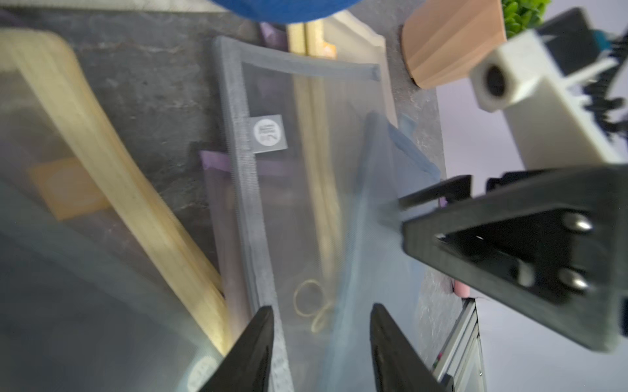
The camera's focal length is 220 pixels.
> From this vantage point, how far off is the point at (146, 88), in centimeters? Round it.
It's 12 centimeters away.
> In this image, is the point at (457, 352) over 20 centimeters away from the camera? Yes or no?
Yes
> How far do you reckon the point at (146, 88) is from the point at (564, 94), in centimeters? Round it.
About 20 centimeters apart.
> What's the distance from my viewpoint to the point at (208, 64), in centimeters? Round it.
Estimated at 14 centimeters.
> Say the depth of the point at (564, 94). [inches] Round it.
Roughly 4 inches.
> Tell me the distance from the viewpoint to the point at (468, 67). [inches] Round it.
I'd estimate 12 inches.
